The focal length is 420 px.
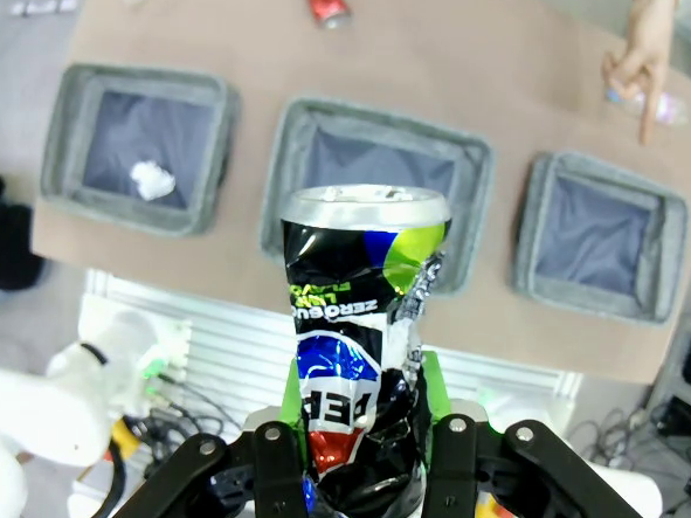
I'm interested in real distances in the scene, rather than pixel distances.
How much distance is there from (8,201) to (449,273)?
1.900 m

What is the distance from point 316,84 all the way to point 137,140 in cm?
29.0

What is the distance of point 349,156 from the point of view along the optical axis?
0.601m

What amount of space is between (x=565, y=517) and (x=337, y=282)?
8.0 cm

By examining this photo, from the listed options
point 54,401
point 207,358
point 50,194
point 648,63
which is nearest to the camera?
point 648,63

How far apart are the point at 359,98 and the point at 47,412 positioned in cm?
60.9

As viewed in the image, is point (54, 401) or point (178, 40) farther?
point (178, 40)

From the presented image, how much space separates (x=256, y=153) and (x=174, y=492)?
0.573m

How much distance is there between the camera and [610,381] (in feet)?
5.231

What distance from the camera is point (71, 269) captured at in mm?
1474

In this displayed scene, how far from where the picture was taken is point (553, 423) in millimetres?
794

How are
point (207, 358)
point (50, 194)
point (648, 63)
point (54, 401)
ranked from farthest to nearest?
point (207, 358) > point (50, 194) > point (54, 401) > point (648, 63)

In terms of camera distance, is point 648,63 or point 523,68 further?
point 523,68

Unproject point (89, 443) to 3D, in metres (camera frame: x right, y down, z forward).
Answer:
(-0.324, 0.229, 0.434)

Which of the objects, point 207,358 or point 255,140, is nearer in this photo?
point 255,140

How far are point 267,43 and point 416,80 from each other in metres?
0.232

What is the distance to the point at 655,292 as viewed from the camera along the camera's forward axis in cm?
58.0

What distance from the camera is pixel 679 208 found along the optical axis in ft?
1.797

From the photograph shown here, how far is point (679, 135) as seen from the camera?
1.960ft

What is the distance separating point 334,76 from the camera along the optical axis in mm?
594

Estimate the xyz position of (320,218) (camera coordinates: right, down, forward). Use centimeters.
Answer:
(-0.6, -1.0, 10.2)

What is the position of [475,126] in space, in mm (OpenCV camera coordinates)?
(194, -200, 603)

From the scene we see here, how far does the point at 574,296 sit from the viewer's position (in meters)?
0.618
